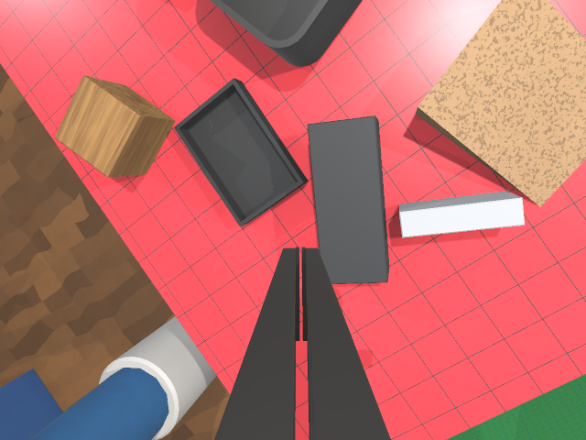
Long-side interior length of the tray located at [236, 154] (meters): 0.097 m
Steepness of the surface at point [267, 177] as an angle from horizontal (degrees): 0 degrees
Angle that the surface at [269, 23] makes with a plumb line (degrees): 90 degrees
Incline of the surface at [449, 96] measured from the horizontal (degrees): 25 degrees
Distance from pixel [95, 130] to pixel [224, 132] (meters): 0.104 m
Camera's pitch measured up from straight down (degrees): 16 degrees
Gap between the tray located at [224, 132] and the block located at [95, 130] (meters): 0.011 m
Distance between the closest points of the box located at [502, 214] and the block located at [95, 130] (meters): 0.212 m
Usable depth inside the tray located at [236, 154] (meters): 0.016 m
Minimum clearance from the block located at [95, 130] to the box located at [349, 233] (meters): 0.132 m
